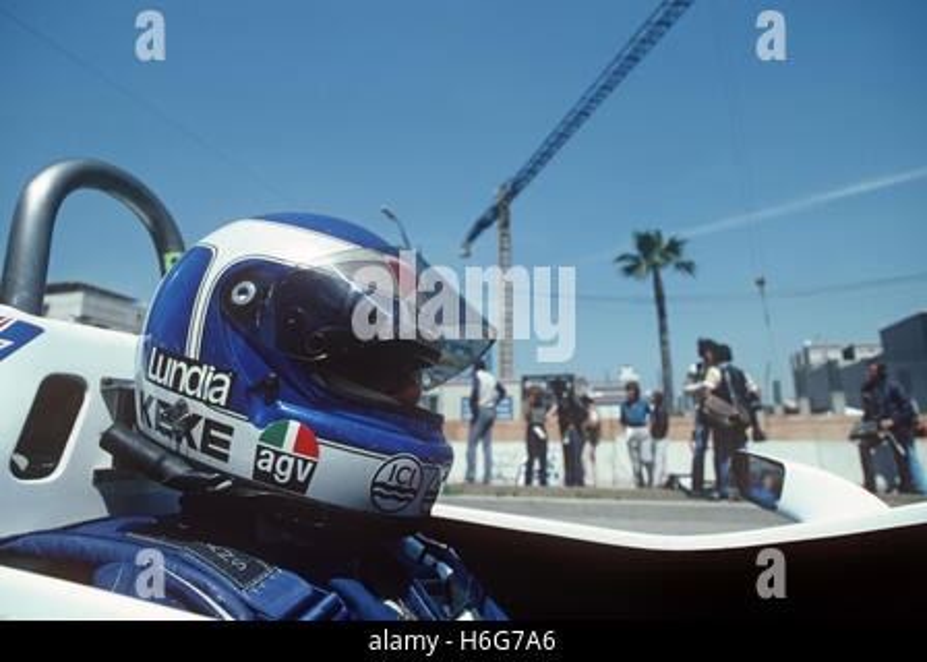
I'm about to grab the blue and white helmet at (303, 363). How wide is it in millimetres? Answer in JSON.
Answer: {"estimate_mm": 282}
